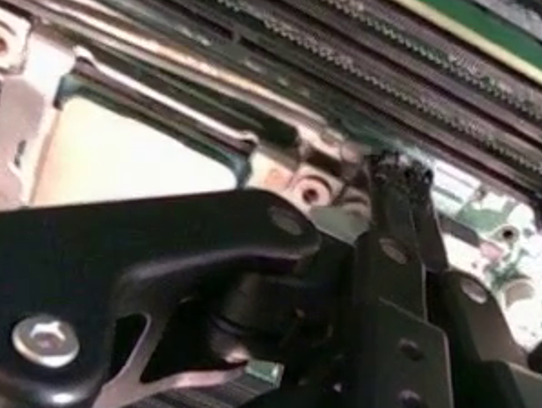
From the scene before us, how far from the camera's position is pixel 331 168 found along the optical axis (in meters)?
0.154

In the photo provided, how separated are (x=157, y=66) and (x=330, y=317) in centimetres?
6.7

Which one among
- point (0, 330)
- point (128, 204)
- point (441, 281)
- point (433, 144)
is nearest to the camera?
point (0, 330)

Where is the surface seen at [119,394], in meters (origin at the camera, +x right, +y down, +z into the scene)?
(-0.020, 0.026, 0.097)

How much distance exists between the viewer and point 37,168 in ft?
0.531

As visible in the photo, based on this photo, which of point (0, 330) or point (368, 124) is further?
point (368, 124)

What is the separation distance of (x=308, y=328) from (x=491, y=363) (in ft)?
0.094

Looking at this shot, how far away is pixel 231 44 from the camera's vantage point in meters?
0.140

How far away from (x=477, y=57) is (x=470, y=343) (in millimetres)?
56

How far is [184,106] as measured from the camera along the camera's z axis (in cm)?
14.8

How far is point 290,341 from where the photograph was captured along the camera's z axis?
111 millimetres

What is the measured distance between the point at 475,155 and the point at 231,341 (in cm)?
6.6

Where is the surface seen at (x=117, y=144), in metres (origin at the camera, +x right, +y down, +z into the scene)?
(-0.032, -0.012, 0.154)

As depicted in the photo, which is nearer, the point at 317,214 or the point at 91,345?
the point at 91,345

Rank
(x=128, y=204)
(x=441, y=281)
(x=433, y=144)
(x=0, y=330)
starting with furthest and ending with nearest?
(x=433, y=144)
(x=441, y=281)
(x=128, y=204)
(x=0, y=330)

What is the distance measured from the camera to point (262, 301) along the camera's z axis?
10.8 cm

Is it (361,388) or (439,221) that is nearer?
(361,388)

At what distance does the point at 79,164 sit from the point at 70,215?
0.068 m

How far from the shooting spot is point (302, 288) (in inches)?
4.30

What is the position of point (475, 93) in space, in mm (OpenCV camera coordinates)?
(39, -21, 137)

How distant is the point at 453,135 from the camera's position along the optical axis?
143 millimetres

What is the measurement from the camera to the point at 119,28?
0.146 meters

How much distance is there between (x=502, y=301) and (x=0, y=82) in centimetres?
12.1
